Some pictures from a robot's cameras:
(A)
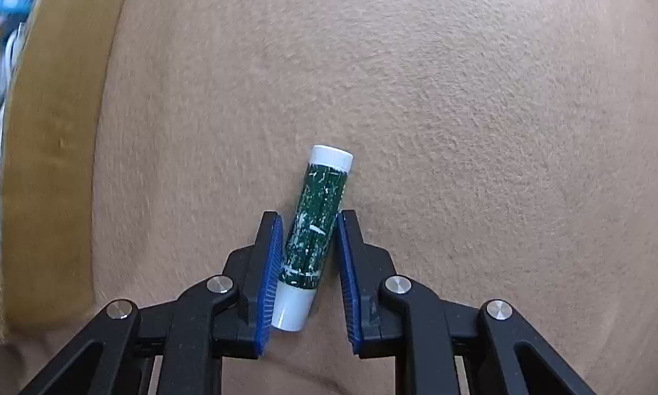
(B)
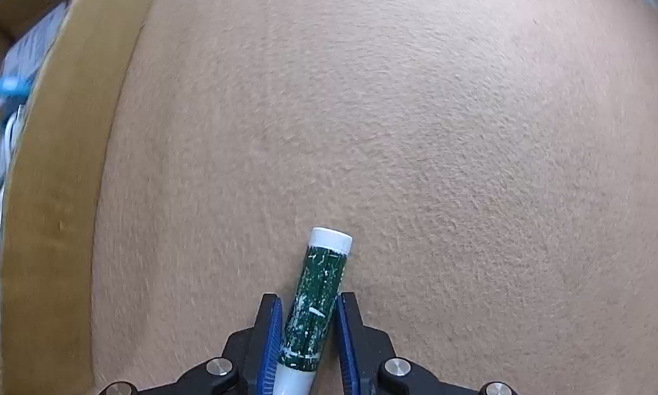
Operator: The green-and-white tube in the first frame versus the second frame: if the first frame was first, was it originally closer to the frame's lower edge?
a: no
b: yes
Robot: a
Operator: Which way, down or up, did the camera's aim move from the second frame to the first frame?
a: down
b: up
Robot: a
